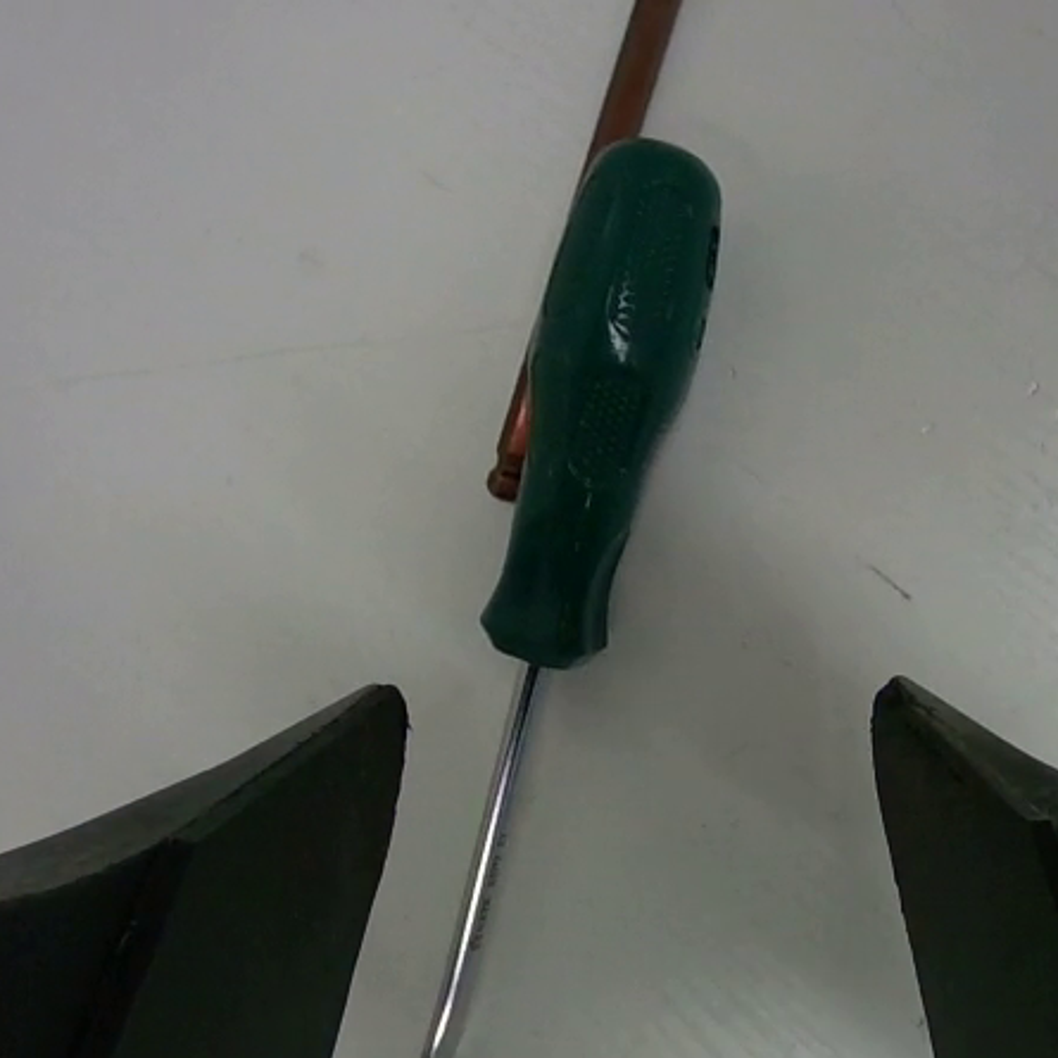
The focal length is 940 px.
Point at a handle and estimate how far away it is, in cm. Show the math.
Location: (633, 272)
Edges: (521, 657), (674, 147)
Apparent size = √((674 - 521)² + (657 - 147)²) = 532 px
True size ≈ 9.6 cm
Distance from the camera = focal length · true size / apparent size = 940 · 9.6 / 532 = 17.0 cm
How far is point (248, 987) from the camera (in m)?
0.094
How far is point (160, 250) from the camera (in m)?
0.227
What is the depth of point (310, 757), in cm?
11.0
